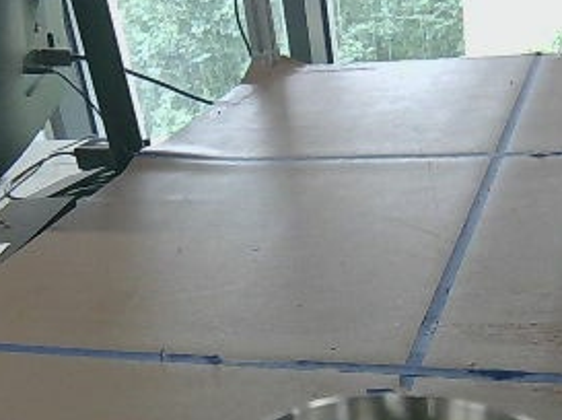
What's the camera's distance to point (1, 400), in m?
0.631 meters.

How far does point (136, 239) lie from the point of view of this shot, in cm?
86.3 centimeters.

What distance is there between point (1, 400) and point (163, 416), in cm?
12.2 centimeters.

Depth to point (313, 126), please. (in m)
1.115 meters.

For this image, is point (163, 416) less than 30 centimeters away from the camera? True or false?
False.

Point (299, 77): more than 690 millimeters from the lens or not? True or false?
True.

